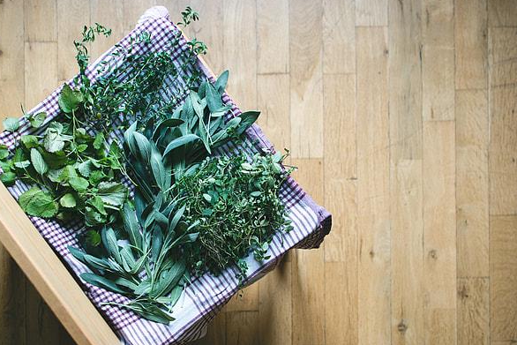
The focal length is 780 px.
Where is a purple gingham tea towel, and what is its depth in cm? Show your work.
Position in the image: (198, 288)
Opposite edges: (90, 68), (217, 311)
Span in pixels = sqrt((217 - 90)^2 + (311 - 68)^2) = 274 px
Real span: about 40.8 cm
Depth = focal length * real span / span in pixels = 780 * 40.8 / 274 = 116.1 cm
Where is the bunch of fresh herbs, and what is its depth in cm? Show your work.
Position in the image: (232, 210)
Opposite edges: (199, 273), (259, 154)
Span in pixels = sqrt((259 - 199)^2 + (273 - 154)^2) = 133 px
Real span: about 19.5 cm
Depth = focal length * real span / span in pixels = 780 * 19.5 / 133 = 114.4 cm
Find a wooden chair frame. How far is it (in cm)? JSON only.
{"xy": [26, 242], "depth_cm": 104.0}
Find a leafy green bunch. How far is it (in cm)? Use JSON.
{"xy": [65, 173], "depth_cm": 114.7}
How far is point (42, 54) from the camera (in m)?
1.435
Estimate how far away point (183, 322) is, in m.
1.131
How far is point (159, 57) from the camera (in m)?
1.162
